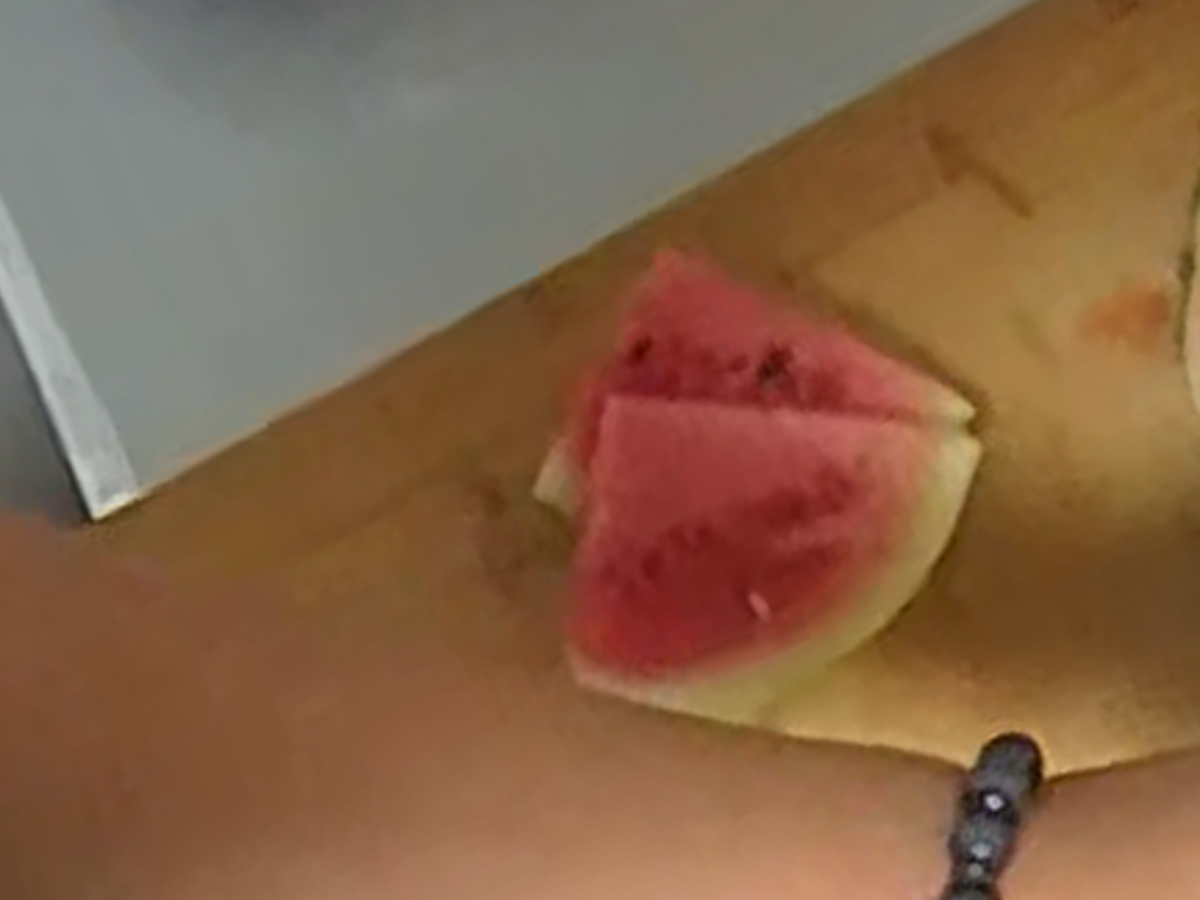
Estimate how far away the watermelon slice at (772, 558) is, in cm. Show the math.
Edge pixels: (574, 519), (960, 519)
Physical size ≈ 9.6 cm
Size in the image = 960 - 574 = 386 px
Focal length ≈ 2170 px
Distance from the camera = focal length · physical size / size in the image = 2170 · 9.6 / 386 = 54.0 cm
